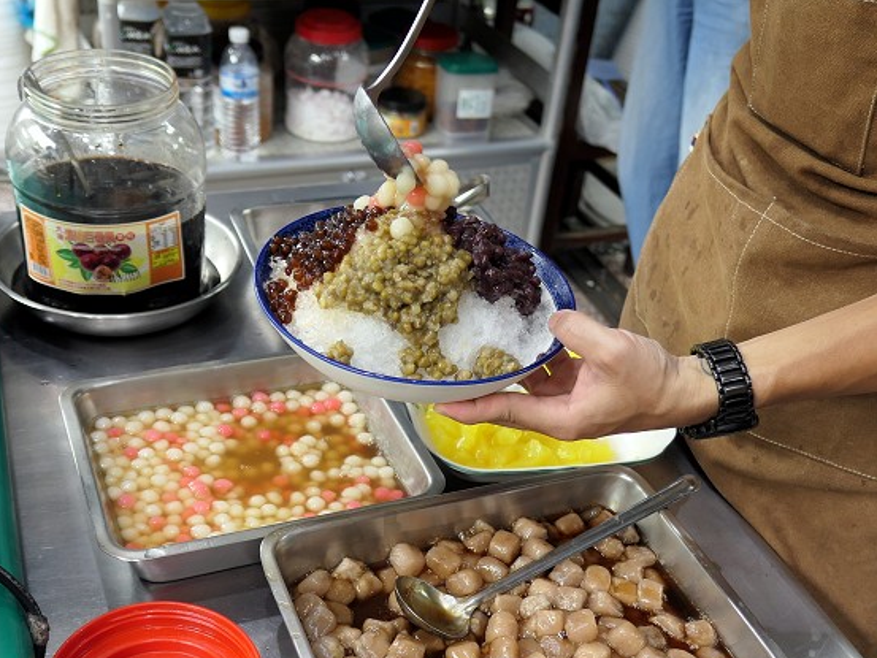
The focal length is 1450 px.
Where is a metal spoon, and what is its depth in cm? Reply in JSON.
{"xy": [462, 609], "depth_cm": 98.9}
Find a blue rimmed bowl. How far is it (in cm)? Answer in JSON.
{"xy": [402, 382], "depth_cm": 94.0}
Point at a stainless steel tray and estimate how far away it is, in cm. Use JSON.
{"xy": [509, 506], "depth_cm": 107.2}
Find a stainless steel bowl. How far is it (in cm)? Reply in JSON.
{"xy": [126, 321], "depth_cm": 118.1}
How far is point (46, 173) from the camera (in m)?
1.149
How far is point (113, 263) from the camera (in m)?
1.154
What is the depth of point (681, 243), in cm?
123.3
